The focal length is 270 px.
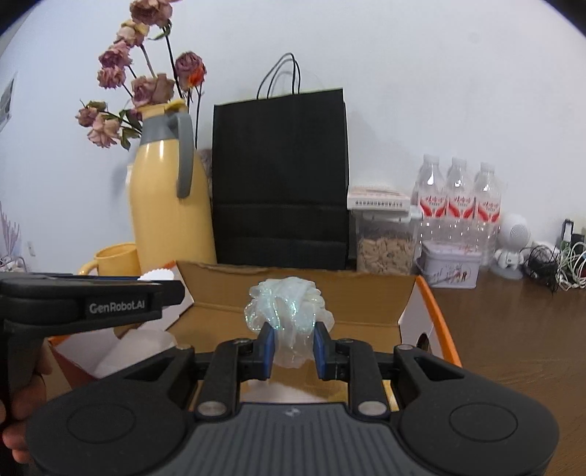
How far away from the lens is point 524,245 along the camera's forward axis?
0.418 metres

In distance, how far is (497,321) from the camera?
0.306 metres

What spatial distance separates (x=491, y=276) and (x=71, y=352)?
66.9 cm

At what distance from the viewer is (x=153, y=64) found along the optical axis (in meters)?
0.525

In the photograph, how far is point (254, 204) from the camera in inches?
19.21

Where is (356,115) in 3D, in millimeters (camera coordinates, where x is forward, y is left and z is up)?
(486, -127, 302)

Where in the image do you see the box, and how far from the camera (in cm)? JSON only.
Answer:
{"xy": [366, 296], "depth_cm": 31.7}

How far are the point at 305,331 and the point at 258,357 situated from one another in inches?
1.48

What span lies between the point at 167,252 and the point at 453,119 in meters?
0.595

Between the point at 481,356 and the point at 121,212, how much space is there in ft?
3.033

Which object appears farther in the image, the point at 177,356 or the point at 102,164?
the point at 102,164

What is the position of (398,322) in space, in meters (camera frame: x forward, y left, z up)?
(0.318, -0.131, -0.073)

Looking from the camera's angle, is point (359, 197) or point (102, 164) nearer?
point (359, 197)

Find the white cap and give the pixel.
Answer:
(156,275)

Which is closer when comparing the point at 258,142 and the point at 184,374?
the point at 184,374

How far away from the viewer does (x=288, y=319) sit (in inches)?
5.18

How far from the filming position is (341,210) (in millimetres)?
444

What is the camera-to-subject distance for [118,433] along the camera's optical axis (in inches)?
1.55

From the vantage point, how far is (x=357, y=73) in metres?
0.449
